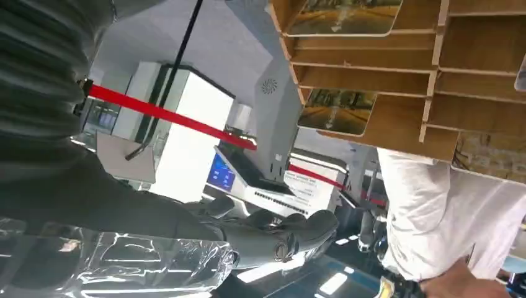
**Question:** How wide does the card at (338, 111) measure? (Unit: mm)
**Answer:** I'd estimate 44 mm.

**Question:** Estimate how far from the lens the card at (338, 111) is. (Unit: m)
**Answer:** Approximately 0.181 m.

